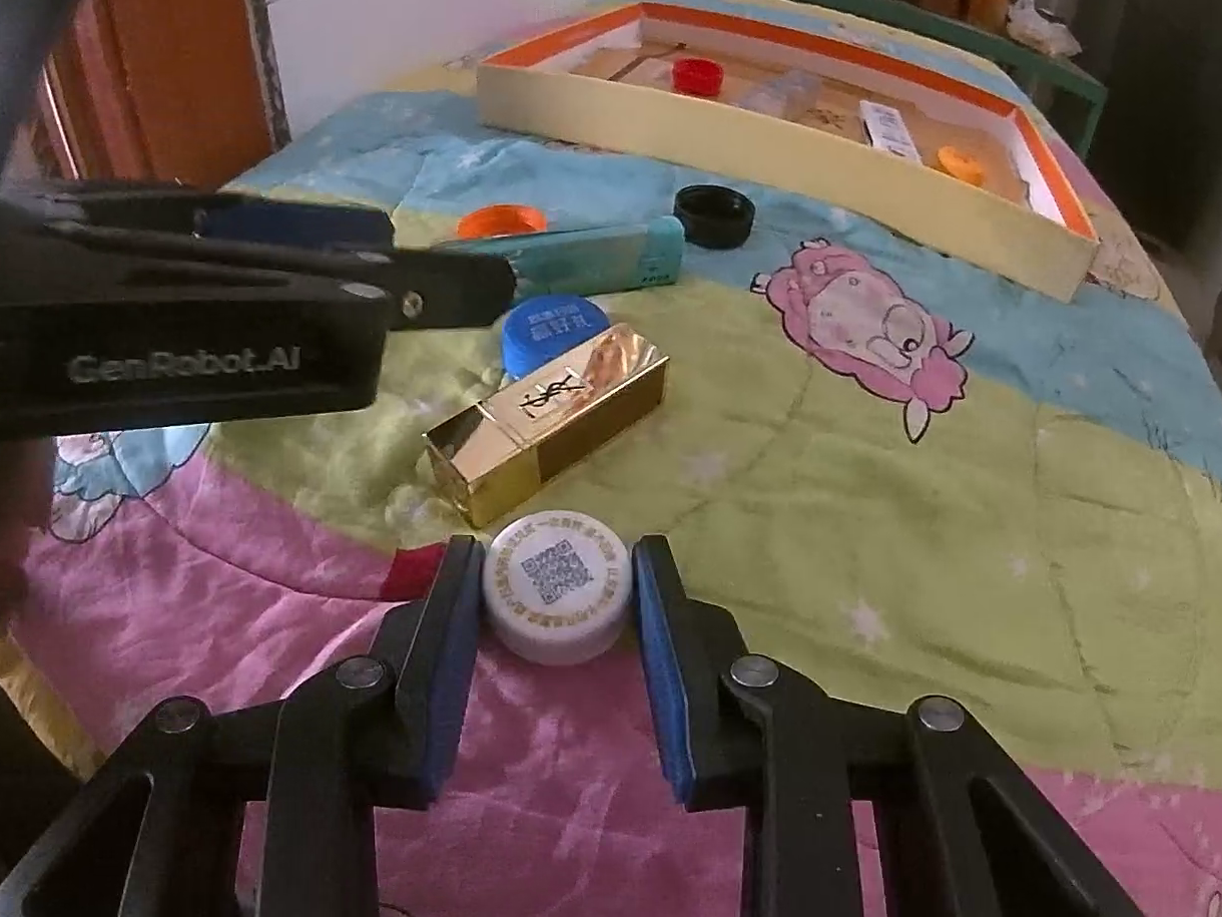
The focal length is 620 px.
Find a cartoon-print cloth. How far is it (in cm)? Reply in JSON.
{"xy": [927, 474], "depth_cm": 14.3}
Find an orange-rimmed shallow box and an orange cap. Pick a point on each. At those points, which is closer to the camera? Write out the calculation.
Orange-rimmed shallow box: pixel (849, 125), depth ≈ 30.1 cm
Orange cap: pixel (482, 220), depth ≈ 20.3 cm
Depths: 20.3 < 30.1
Closer to the camera: orange cap
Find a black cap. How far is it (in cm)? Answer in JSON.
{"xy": [715, 215], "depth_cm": 21.8}
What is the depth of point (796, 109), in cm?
29.5
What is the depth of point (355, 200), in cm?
23.8
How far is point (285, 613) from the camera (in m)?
0.118
